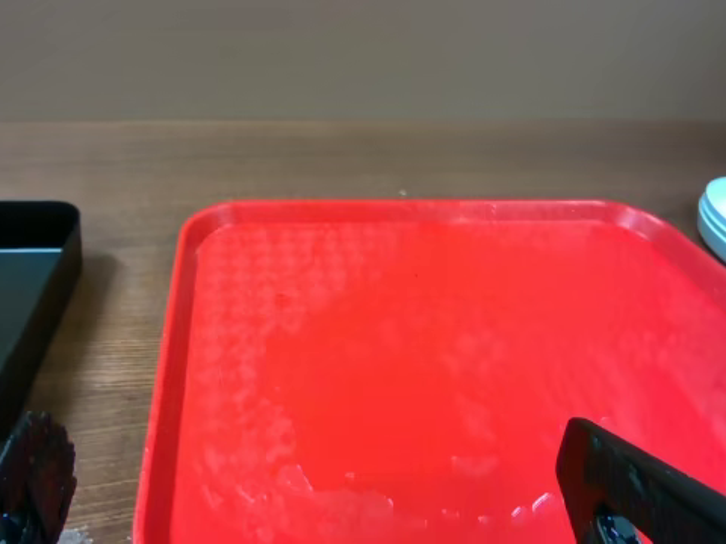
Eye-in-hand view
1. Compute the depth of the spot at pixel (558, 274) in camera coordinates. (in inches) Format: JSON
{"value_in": 15.4}
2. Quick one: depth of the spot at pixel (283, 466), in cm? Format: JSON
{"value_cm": 23.7}
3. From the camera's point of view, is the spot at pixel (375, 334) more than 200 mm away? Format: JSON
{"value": true}
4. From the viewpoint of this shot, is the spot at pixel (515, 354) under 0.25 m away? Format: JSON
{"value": false}
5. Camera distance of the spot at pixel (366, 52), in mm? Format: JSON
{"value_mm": 550}
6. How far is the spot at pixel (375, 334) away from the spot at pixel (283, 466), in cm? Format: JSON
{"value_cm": 10.7}
